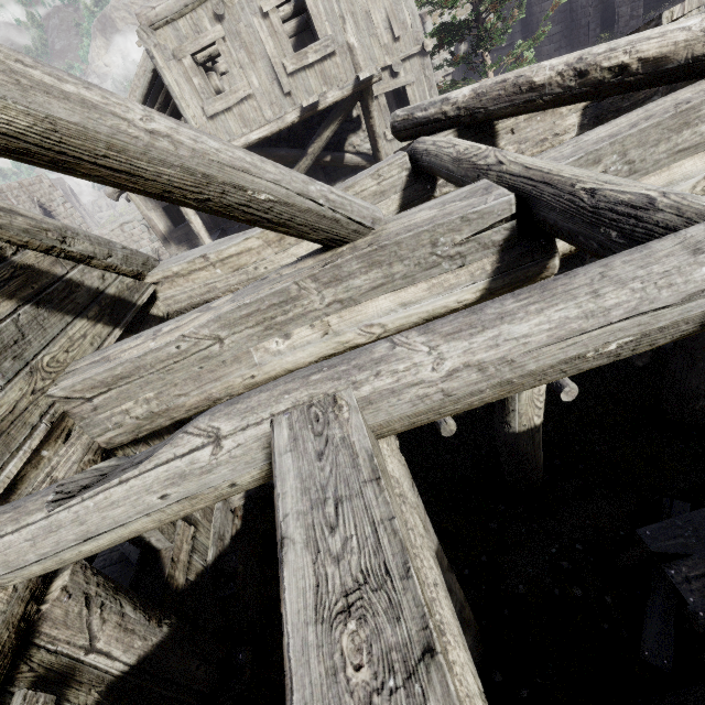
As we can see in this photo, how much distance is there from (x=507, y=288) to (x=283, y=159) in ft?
33.0

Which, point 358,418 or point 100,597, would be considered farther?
point 100,597

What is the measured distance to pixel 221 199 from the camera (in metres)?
2.17

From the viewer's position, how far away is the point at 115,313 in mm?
4117

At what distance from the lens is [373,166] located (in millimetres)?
4879

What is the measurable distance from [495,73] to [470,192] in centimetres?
3007

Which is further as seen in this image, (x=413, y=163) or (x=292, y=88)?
(x=292, y=88)

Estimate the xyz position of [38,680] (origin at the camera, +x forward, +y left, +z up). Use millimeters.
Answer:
(2232, 1992, -2075)

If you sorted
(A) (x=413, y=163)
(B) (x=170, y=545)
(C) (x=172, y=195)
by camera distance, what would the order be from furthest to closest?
1. (A) (x=413, y=163)
2. (B) (x=170, y=545)
3. (C) (x=172, y=195)

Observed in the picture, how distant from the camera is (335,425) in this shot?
1.38 meters

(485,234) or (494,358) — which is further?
(485,234)

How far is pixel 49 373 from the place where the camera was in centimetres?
306

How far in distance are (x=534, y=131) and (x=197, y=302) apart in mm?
5368

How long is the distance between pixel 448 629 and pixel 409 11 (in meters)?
14.3

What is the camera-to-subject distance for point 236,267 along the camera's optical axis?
5.19 meters

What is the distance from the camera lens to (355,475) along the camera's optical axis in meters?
1.19

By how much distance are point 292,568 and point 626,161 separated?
3.57m

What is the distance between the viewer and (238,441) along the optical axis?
1.55m

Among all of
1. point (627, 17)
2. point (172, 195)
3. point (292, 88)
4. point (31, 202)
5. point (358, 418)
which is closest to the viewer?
point (358, 418)

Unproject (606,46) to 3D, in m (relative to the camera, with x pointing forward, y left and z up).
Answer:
(3.31, -2.38, 2.87)

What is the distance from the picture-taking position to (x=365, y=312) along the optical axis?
2.93 meters

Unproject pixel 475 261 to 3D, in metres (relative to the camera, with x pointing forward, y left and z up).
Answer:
(2.82, -0.98, 0.73)

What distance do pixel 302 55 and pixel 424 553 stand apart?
1112cm
